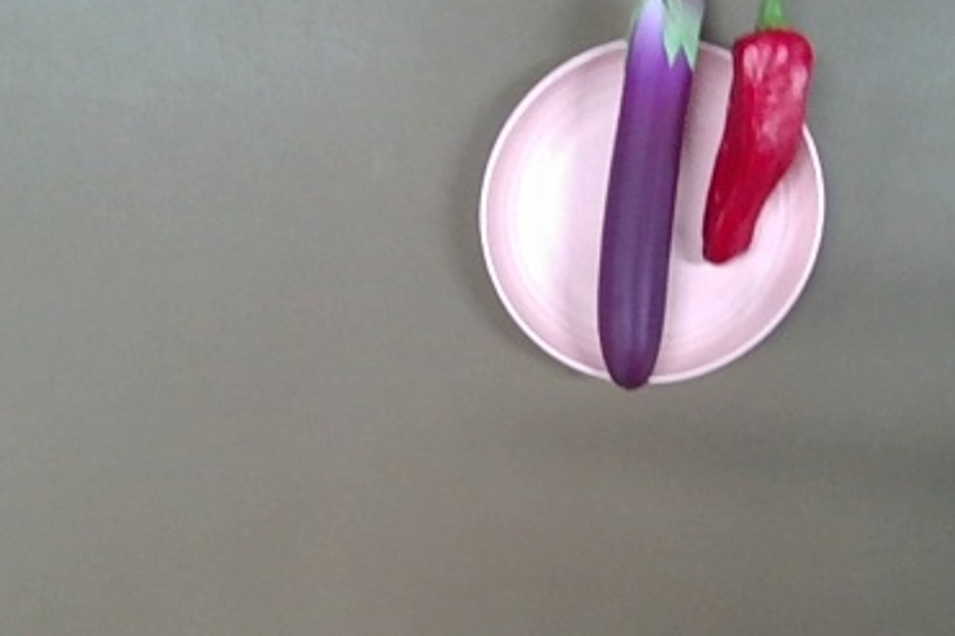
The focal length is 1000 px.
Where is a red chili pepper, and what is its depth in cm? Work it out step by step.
Position in the image: (773, 57)
Endpoints: (729, 102), (803, 112)
Apparent span = √((803 - 729)² + (112 - 102)²) = 75 px
Real span ≈ 3.9 cm
Depth = focal length × real span / apparent span = 1000 × 3.9 / 75 = 52.0 cm
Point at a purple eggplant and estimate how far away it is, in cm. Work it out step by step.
Position in the image: (637, 235)
Endpoints: (614, 147), (678, 156)
Apparent span = √((678 - 614)² + (156 - 147)²) = 65 px
Real span ≈ 3.5 cm
Depth = focal length × real span / apparent span = 1000 × 3.5 / 65 = 53.8 cm
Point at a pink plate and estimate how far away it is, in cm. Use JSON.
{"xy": [552, 158], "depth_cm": 58.6}
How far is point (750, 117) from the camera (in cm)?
53.4
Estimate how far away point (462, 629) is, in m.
0.68
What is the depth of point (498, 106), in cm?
59.0
